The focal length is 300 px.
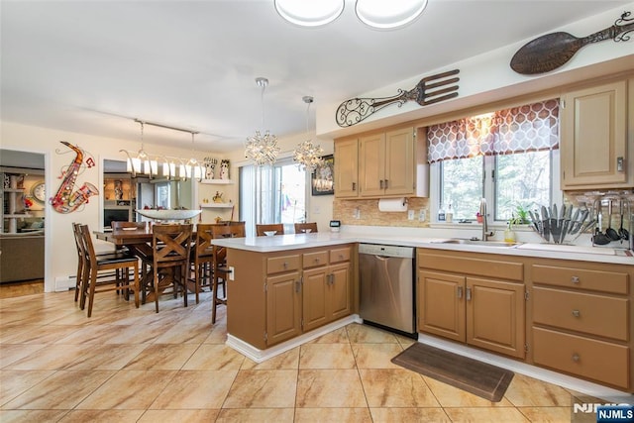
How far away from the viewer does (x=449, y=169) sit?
3.21 metres

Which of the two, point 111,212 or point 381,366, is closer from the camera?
point 381,366

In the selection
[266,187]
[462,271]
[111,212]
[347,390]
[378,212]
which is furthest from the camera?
[111,212]

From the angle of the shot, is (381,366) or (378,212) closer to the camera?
(381,366)

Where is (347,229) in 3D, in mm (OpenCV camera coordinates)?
(409, 241, 4027)

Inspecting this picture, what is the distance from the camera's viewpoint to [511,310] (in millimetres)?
2164

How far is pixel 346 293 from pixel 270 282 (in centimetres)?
99

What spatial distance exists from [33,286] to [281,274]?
497 centimetres

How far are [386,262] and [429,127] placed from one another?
5.01 feet

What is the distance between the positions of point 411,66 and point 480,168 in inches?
48.2

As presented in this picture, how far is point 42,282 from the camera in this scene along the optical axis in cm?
513

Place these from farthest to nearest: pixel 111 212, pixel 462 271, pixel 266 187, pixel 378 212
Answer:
pixel 111 212 > pixel 266 187 > pixel 378 212 > pixel 462 271

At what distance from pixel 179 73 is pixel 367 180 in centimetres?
217

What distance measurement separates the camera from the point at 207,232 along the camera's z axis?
378 centimetres

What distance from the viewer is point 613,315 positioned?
5.93ft

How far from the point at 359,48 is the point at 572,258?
82.0 inches

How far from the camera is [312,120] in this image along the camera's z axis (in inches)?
161

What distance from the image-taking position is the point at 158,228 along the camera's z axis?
11.1 feet

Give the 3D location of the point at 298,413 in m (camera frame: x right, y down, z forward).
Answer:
(-0.11, 1.17, 1.73)

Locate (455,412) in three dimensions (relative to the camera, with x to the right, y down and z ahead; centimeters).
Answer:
(81, 117, 174)

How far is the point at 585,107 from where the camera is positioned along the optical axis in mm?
2146

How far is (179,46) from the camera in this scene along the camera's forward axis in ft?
7.39

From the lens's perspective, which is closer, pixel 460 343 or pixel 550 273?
pixel 550 273
